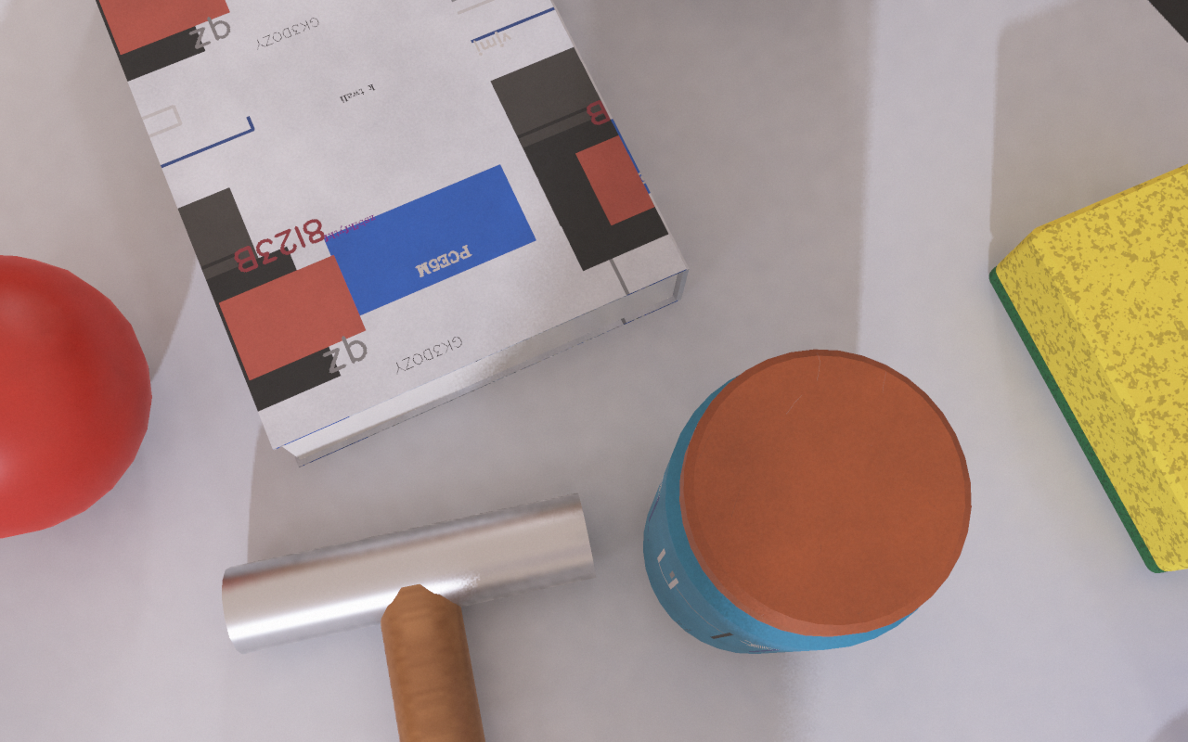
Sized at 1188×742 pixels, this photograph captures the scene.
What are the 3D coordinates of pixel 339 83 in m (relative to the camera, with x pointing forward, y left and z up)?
(0.371, 0.084, 0.094)

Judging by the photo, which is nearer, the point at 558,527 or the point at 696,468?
the point at 696,468

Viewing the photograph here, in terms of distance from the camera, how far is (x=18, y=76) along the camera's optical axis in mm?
406

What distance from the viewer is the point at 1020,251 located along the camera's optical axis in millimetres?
360

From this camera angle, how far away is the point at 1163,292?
345mm

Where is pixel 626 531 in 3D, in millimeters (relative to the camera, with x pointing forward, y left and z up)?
(367, -10, -52)

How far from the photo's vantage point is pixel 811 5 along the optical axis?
41.6 centimetres

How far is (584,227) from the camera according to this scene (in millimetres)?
359

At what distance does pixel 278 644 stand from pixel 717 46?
25.5 cm

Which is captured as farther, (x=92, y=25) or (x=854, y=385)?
(x=92, y=25)

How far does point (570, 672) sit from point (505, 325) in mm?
111

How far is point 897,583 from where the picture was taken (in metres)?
0.23

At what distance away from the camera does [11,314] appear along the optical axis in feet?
1.01

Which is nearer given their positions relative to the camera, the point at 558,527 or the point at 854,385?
the point at 854,385

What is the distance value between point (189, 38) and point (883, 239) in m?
0.24

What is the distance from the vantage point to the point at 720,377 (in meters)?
0.38

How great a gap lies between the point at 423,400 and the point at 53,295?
0.11 m
